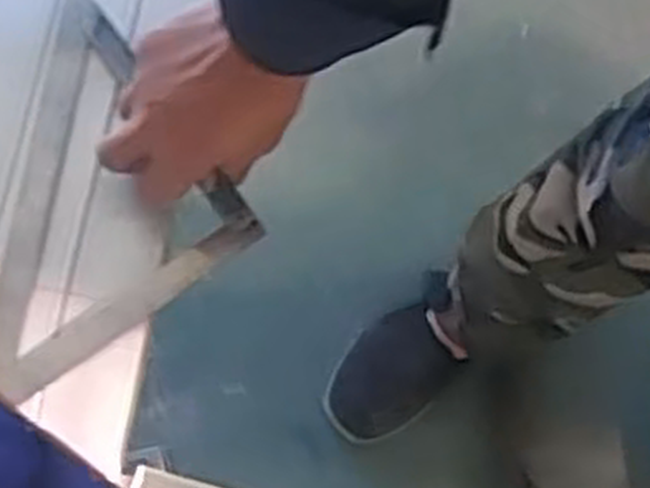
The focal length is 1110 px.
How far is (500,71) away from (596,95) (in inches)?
4.78

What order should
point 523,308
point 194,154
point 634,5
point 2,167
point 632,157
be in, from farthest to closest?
1. point 634,5
2. point 523,308
3. point 632,157
4. point 2,167
5. point 194,154

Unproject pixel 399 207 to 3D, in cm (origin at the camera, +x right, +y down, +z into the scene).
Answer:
(8.0, -3.9, 121.0)

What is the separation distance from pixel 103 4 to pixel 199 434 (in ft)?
1.753

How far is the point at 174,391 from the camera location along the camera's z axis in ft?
3.629

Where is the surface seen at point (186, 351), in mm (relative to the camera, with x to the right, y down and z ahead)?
(-141, 109, 1117)

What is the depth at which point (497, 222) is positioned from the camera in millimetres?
924

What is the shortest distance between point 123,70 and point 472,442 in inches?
23.61

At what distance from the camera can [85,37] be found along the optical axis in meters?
0.683

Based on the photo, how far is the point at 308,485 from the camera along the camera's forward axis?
1.096 meters

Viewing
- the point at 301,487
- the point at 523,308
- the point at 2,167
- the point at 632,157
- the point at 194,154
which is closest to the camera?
the point at 194,154

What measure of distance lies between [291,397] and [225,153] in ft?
1.899

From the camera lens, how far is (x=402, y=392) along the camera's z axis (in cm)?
109.9

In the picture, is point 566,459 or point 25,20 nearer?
point 25,20

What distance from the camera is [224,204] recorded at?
65.3 cm

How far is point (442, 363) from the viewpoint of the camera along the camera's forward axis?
1108mm

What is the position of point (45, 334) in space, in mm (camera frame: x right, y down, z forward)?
(-162, 52, 631)

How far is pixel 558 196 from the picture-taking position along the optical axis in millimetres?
815

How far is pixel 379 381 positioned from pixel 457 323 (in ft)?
0.343

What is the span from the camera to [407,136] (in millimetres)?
1213

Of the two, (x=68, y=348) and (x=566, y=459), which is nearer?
(x=68, y=348)

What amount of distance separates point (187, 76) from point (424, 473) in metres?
0.642
